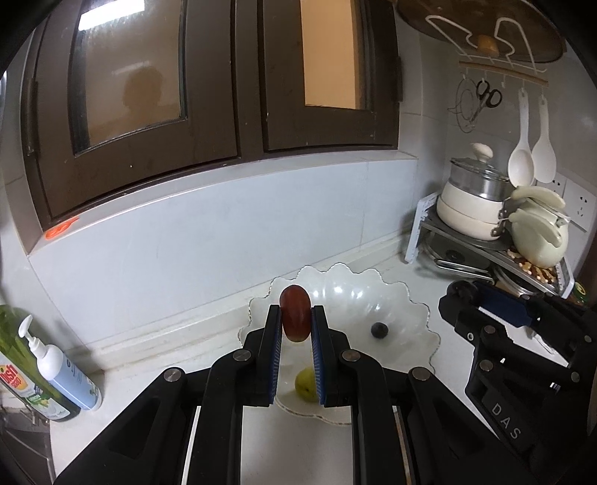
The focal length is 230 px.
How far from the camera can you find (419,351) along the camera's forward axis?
0.275 metres

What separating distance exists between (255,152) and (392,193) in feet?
1.000

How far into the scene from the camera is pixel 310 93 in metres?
0.343

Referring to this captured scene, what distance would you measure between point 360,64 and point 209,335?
2.060 ft

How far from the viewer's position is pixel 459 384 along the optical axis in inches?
9.88

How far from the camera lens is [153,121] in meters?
0.248

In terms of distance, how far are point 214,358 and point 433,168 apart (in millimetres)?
674

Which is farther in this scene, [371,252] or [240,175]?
[371,252]

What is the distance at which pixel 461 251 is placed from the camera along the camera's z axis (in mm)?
502

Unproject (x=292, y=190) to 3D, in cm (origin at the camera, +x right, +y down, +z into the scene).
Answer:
(-0.5, -9.5, 33.7)

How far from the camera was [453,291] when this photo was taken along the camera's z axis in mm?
125

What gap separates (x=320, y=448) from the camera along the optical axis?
209 millimetres

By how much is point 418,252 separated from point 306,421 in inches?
18.04

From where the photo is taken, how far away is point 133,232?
0.787 feet

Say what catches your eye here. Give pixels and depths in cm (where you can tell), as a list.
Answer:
- oblong red fruit (295, 317): 11.7 cm
- scalloped glass bowl (410, 299)
- lidded pot (478, 213): 33.9 cm
- dark-framed window (224, 93)
- small dark fruit (380, 330): 33.5 cm
- white counter (170, 357): 32.1 cm

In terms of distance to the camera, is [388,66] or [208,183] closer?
[208,183]

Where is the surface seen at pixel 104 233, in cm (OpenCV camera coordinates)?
(-24.4, -2.5, 21.6)

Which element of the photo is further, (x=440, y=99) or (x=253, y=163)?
(x=440, y=99)
